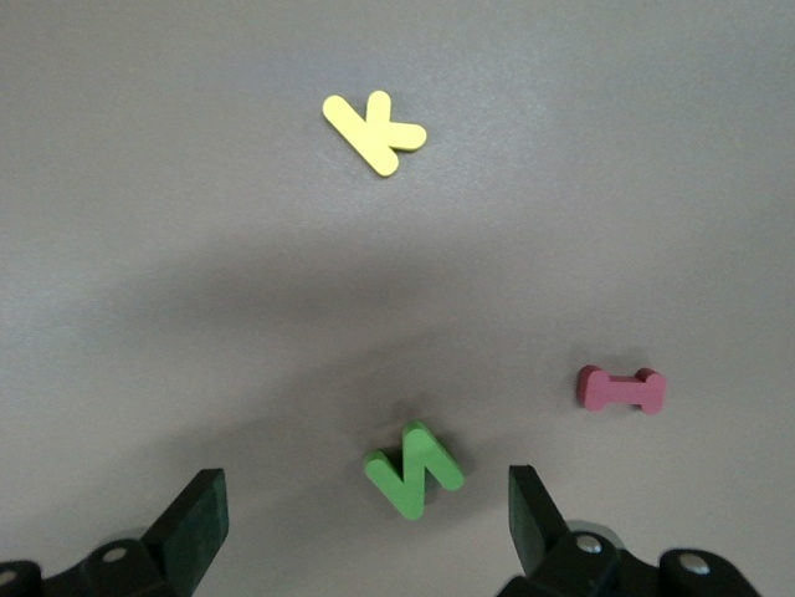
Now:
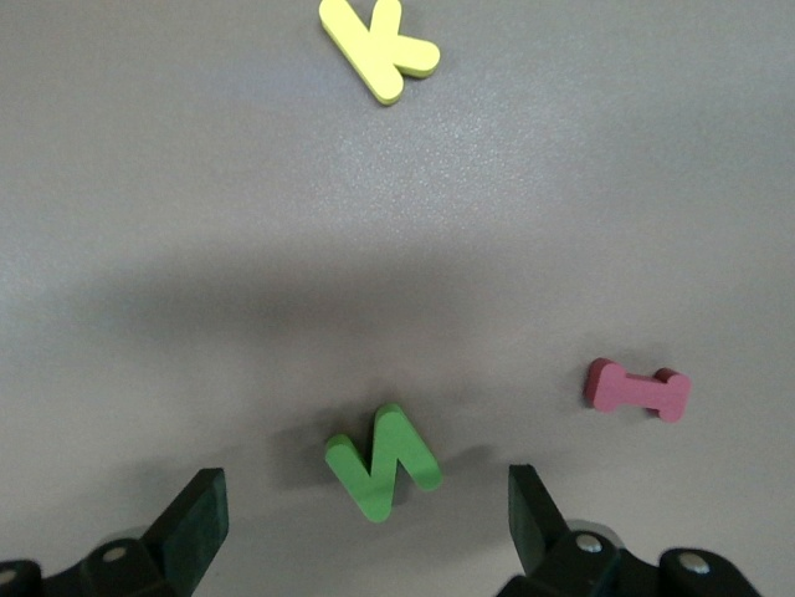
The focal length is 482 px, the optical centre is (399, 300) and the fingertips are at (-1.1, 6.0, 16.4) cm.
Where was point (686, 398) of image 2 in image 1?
[663, 393]
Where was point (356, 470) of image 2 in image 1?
[389, 477]
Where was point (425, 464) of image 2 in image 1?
[448, 469]
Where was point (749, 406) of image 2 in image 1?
[719, 394]
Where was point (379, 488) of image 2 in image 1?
[411, 491]
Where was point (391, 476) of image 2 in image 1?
[421, 481]
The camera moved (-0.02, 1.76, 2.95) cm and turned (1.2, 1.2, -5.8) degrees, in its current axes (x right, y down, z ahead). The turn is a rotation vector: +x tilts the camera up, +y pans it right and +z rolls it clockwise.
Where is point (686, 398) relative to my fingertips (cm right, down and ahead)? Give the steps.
Match in image 1: (663, 393)
Lens distortion: small
With the camera's turn undone = (663, 393) rotated by (-1.2, -1.2, 5.8) degrees = (640, 428)
Parallax in x = 640 - 686 = -46 px
Pixels from centre = 640 - 399 = 241 px
Depth = (focal length * move right - pixels from centre * move ahead) / parallax = (482 * (-0.02) - 241 * 2.95) / (-46) = (-9.64 - 710.95) / (-46) = -720.59 / (-46) = 15.7 cm
Right of the camera = (x - centre x) * depth / focal length = (686 - 399) * 15.7 / 482 = 9.3 cm
Down from the camera = (y - centre y) * depth / focal length = (398 - 300) * 15.7 / 482 = 3.2 cm
From the fingertips = (right, down, depth) - fingertips = (9.3, 3.2, 15.7) - (-1.1, 6.0, 16.4) = (10.4, -2.8, -0.7) cm
Between the fingers? no
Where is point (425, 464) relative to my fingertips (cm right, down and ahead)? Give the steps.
Match in image 1: (448, 469)
Lens distortion: small
With the camera's turn undone = (448, 469) rotated by (-1.2, -1.2, 5.8) degrees = (420, 484)
Parallax in y = 484 - 464 = 20 px
Pixels from centre = 484 - 300 = 184 px
Depth = (focal length * move down - pixels from centre * move ahead) / parallax = (482 * 1.76 - 184 * 2.95) / 20 = (848.32 - 542.8) / 20 = 305.52 / 20 = 15.3 cm
Right of the camera = (x - centre x) * depth / focal length = (425 - 399) * 15.3 / 482 = 0.8 cm
Down from the camera = (y - centre y) * depth / focal length = (464 - 300) * 15.3 / 482 = 5.2 cm
From the fingertips = (right, down, depth) - fingertips = (0.8, 5.2, 15.3) - (-1.1, 6.0, 16.4) = (1.9, -0.8, -1.1) cm
Between the fingers? yes
